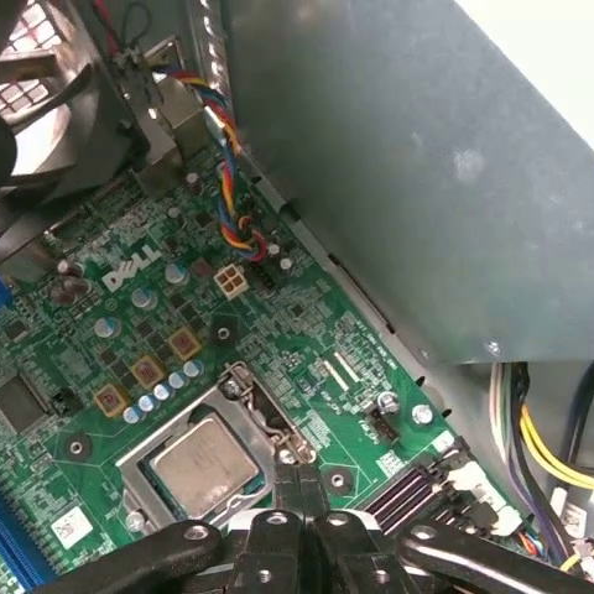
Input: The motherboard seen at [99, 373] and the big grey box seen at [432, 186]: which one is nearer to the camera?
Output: big grey box
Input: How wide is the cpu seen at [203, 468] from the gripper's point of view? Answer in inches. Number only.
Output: 1.3
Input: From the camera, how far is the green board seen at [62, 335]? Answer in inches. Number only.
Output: 8.0
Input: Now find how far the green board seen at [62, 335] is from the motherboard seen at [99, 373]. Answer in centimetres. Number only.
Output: 2.2
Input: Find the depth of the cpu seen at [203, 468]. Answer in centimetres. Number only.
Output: 19.0
